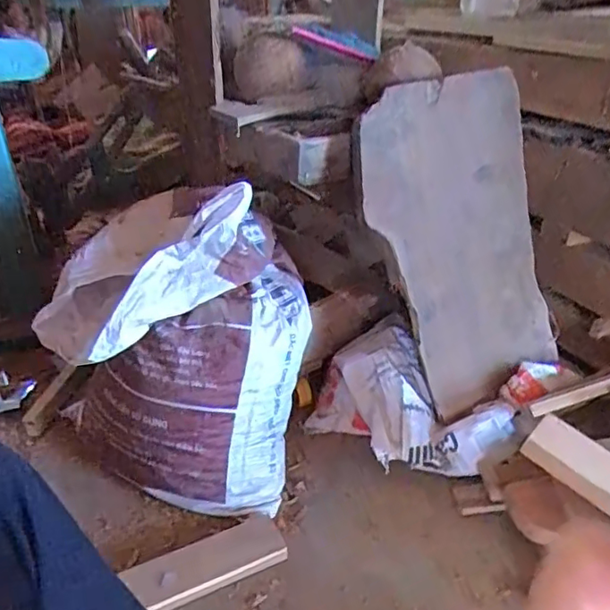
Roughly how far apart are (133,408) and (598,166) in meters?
0.87

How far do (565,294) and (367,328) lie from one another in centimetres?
38.8

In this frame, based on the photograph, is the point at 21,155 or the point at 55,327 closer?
the point at 55,327

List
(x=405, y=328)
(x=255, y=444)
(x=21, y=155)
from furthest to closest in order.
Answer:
(x=21, y=155)
(x=405, y=328)
(x=255, y=444)

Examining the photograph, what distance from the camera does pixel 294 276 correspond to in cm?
91.4

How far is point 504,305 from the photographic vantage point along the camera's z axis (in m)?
0.91

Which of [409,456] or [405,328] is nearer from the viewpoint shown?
[409,456]

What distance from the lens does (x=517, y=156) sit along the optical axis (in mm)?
859

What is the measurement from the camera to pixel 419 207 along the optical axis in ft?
2.73

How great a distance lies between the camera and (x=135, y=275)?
772mm

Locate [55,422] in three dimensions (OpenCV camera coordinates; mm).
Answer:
(-449, 211, 980)

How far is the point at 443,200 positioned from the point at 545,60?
338mm

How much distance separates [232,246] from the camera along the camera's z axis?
0.81m

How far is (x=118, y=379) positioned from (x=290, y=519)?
342mm

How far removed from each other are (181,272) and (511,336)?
54.7 cm

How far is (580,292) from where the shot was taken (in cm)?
102.6

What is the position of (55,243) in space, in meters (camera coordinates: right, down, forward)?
(-0.659, -0.161, 1.436)

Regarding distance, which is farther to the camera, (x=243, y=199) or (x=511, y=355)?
(x=511, y=355)

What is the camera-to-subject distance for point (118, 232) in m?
0.90

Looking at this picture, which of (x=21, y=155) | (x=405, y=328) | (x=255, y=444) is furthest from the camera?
(x=21, y=155)

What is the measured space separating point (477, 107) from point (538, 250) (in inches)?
15.08

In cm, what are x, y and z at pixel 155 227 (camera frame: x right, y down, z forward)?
(-23.7, -12.2, 86.0)

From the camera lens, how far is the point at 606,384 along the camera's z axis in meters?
0.86
